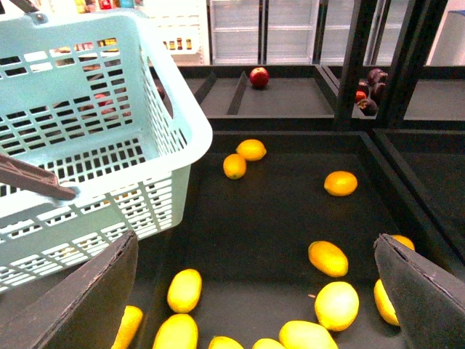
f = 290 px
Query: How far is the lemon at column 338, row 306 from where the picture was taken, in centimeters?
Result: 46.6 centimeters.
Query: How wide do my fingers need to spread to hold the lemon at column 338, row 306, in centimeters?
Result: 7.3 centimeters.
